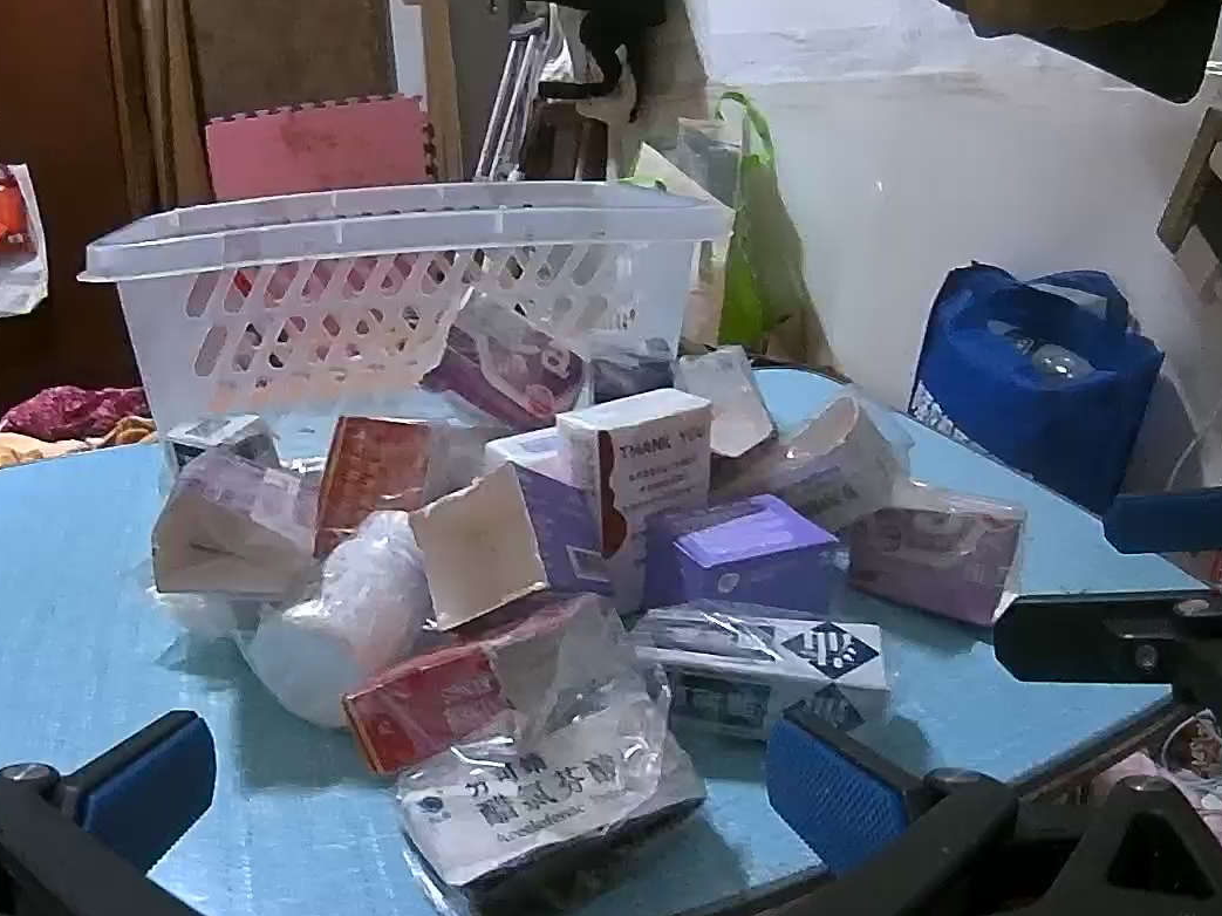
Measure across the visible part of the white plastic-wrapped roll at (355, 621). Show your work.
Physical span ≈ 6.0 cm
Opposite edges: (278, 698), (420, 557)
Span in pixels = sqrt((420 - 278)^2 + (698 - 557)^2) = 200 px
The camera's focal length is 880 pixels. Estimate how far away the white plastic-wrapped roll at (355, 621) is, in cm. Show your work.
Depth = focal length * physical span / span in pixels = 880 * 6.0 / 200 = 26.4 cm
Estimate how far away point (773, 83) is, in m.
1.11
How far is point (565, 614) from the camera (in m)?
0.21
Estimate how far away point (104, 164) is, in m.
2.15
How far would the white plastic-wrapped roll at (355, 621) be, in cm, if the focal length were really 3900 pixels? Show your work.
Depth = focal length * physical span / span in pixels = 3900 * 6.0 / 200 = 117.0 cm
